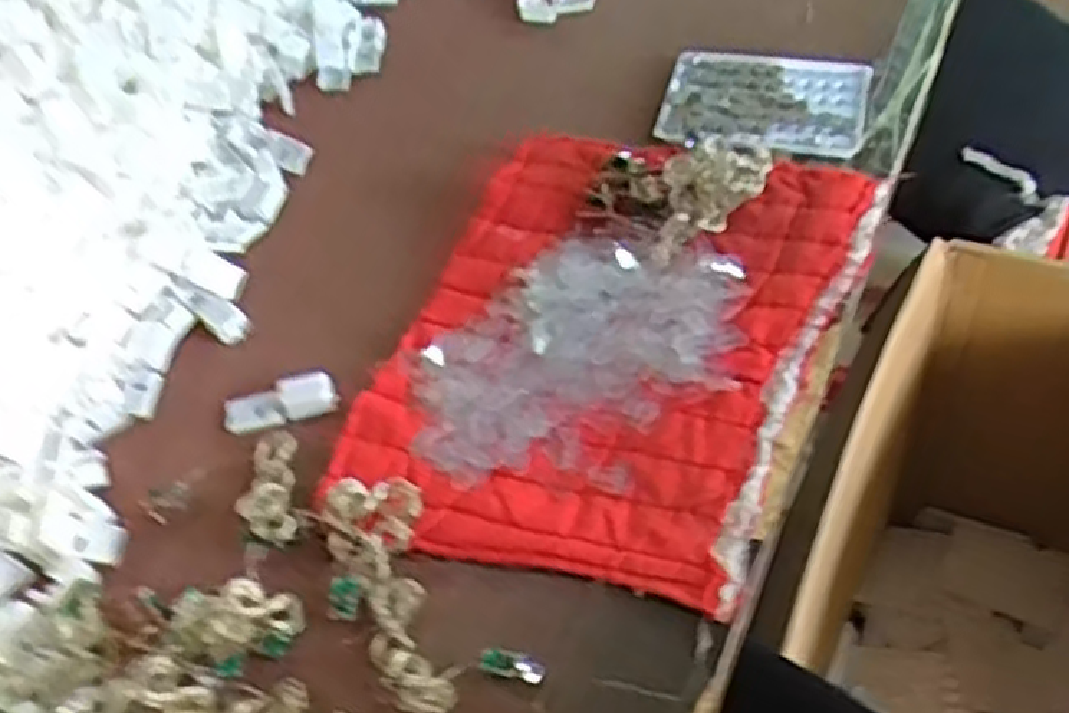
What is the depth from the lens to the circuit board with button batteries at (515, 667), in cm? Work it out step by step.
Edge pixels: (479, 657), (545, 674)
Real size across the line of sight: about 3.0 cm
Apparent size = sqrt((545 - 479)^2 + (674 - 657)^2) = 68 px
Focal length: about 1030 px
Depth = focal length * real size / apparent size = 1030 * 3.0 / 68 = 45.4 cm
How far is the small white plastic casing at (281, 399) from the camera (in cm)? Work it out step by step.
Edge pixels: (223, 419), (337, 390)
Real size across the line of sight: about 6.3 cm
Apparent size = sqrt((337 - 223)^2 + (419 - 390)^2) = 118 px
Depth = focal length * real size / apparent size = 1030 * 6.3 / 118 = 55.0 cm
